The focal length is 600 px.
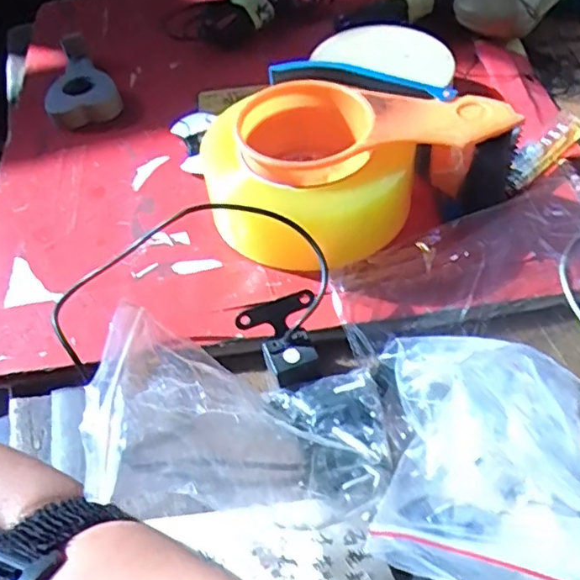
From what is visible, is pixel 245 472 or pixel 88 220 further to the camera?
pixel 88 220

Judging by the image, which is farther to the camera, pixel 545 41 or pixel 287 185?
pixel 545 41

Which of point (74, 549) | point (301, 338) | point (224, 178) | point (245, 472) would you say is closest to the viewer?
point (74, 549)

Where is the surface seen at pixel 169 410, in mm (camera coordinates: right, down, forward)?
(-46, 46, 229)

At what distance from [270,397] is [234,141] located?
0.146 m

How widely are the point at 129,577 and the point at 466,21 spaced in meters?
0.458

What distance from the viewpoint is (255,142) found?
0.365 m

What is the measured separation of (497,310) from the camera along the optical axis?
31.9cm

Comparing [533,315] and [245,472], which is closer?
[245,472]

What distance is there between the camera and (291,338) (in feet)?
0.984

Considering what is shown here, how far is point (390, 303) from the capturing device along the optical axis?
0.321 m

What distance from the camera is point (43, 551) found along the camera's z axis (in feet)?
0.645

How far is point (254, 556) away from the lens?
256 mm

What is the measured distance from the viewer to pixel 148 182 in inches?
15.85

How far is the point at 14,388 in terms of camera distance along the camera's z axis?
0.313 m

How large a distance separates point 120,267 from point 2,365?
0.080m

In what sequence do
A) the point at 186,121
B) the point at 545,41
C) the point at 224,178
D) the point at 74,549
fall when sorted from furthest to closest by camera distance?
1. the point at 545,41
2. the point at 186,121
3. the point at 224,178
4. the point at 74,549

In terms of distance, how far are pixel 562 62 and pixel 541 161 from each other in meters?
0.152

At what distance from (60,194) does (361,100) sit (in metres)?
0.206

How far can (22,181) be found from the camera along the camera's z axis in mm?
410

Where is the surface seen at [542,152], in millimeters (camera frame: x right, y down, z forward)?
(161, -88, 382)

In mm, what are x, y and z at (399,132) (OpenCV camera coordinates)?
(59, -85, 321)

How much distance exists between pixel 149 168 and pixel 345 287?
0.565 ft
